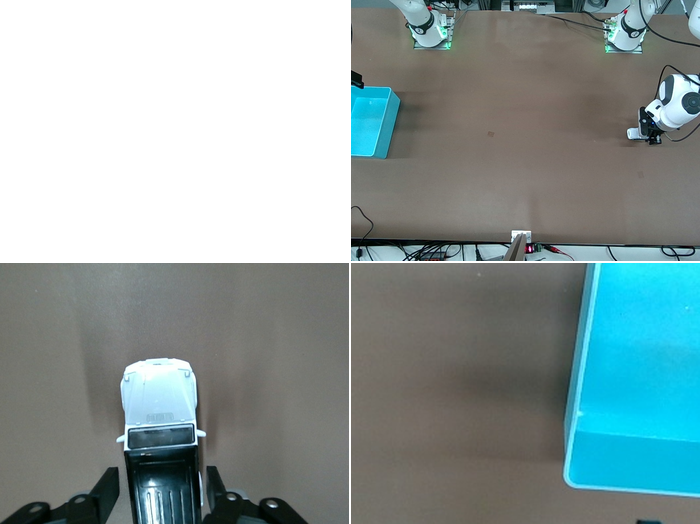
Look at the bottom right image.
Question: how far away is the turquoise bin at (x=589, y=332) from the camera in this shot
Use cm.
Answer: Somewhere near 43.9 centimeters.

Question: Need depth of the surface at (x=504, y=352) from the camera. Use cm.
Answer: The surface at (x=504, y=352) sits about 54.1 centimeters away.

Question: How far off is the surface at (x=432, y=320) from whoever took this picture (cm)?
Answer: 52.7 centimeters or so.

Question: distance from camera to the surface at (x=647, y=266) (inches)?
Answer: Looks like 20.1 inches.

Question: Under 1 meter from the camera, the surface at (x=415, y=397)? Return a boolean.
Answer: true

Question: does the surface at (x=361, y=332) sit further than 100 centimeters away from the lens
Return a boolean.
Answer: false

